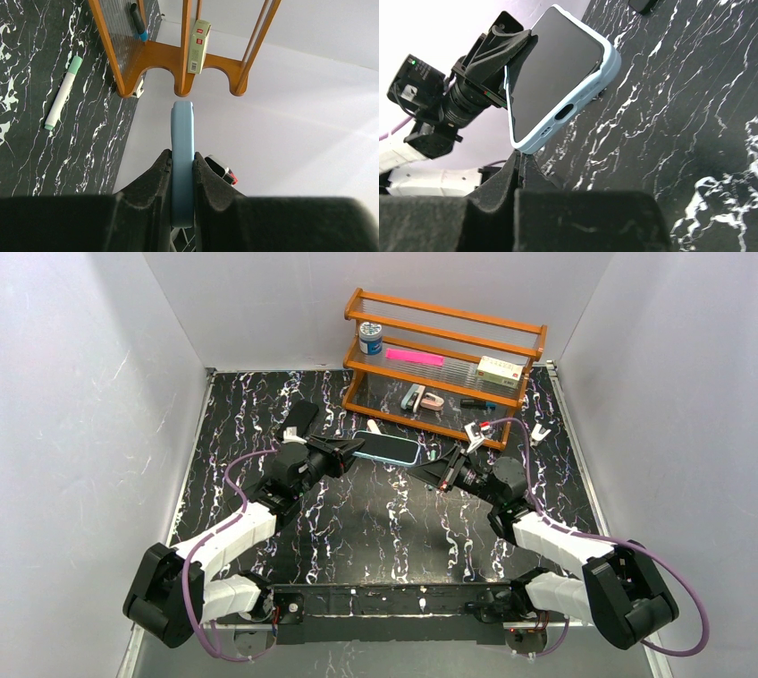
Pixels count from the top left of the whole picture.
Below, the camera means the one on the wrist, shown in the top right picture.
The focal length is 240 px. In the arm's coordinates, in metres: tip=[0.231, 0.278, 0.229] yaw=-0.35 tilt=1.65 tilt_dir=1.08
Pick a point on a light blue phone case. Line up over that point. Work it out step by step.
Light blue phone case: at (611, 60)
Where the gripper would land: (726, 229)
Offset right in the image ~ 0.077 m (measured parallel to the ground, though from here the point appears left of the landing spot)
Offset up in the image ~ -0.001 m
Image right, in the arm's axes = (cos(yaw), sin(yaw)) = (cos(-0.35), sin(-0.35)) = (0.939, -0.343)
Image up, in the arm's axes = (-sin(yaw), cos(yaw)) = (0.343, 0.939)
Move = offset right * image right + offset up * image up = 0.077 * (0.939, -0.343) + (-0.001) * (0.343, 0.939) = (0.072, -0.027) m
Goal = tip + move = (0.231, 0.278) + (0.072, -0.027) = (0.303, 0.251) m
Distance to move = sqrt(0.072**2 + (-0.027)**2) = 0.077 m
Lined up to begin with (within 0.02 m)? 0.077 >= 0.02, so no
